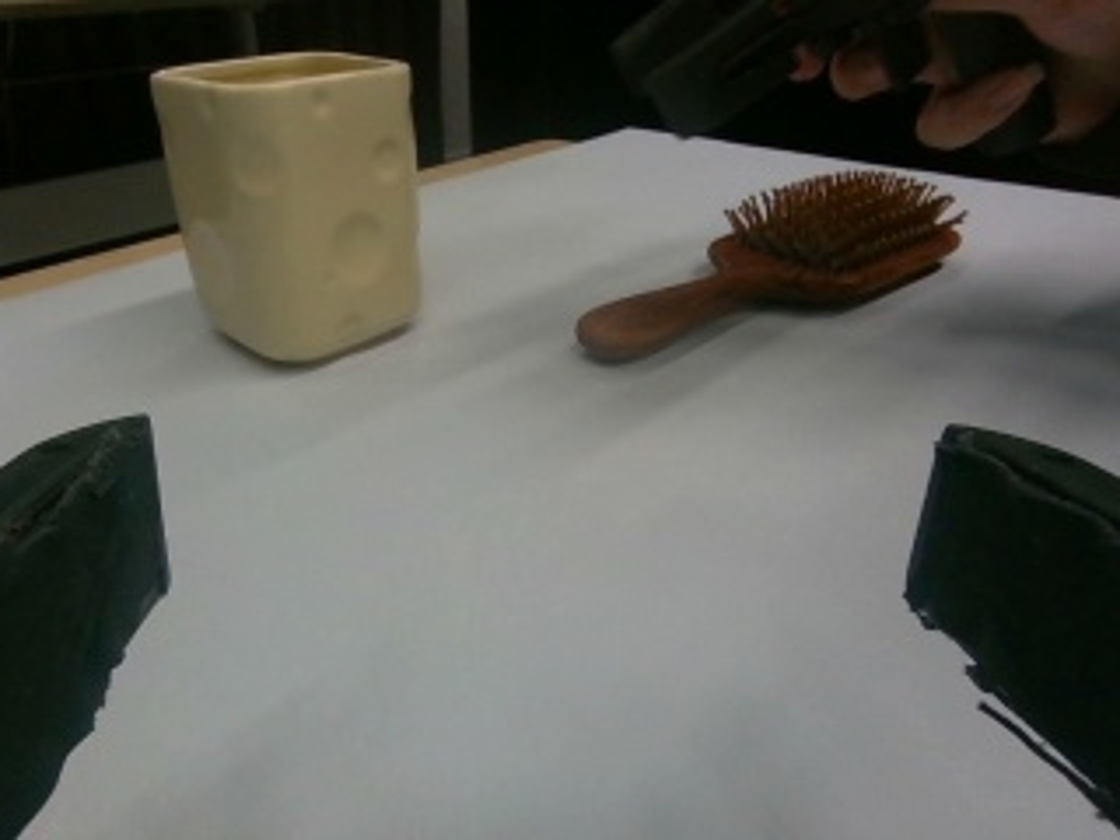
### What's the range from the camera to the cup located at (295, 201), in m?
0.280

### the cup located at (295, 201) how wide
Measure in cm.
9.7

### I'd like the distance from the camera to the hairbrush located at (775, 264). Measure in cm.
36.8

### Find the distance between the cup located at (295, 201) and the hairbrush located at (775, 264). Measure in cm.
23.1

